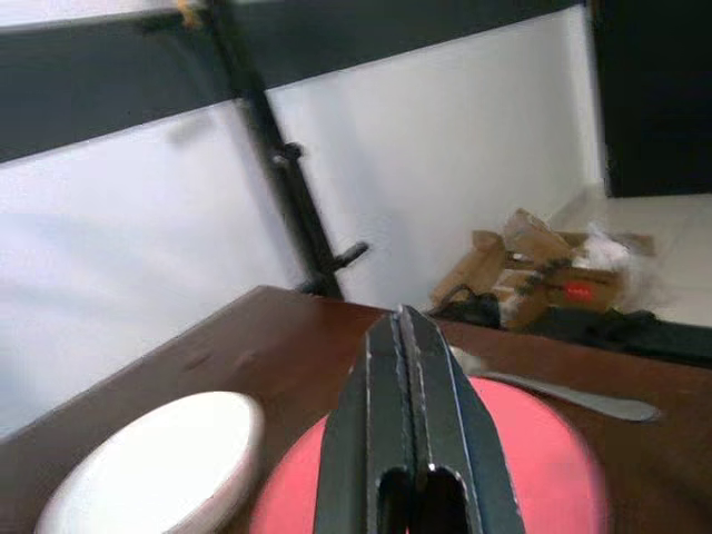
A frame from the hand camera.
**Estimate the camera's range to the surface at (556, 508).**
From where the picture was taken, the surface at (556, 508) is about 23.3 centimetres away.

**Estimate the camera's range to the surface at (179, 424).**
From where the picture was taken, the surface at (179, 424) is about 40.0 centimetres away.

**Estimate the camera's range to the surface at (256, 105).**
From where the picture was taken, the surface at (256, 105) is about 76.1 centimetres away.

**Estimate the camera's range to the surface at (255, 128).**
From where the picture was taken, the surface at (255, 128) is about 80.2 centimetres away.

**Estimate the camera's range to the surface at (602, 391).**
From where the picture was taken, the surface at (602, 391) is about 30.5 centimetres away.

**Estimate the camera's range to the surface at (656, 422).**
From where the picture was taken, the surface at (656, 422) is about 26.6 centimetres away.

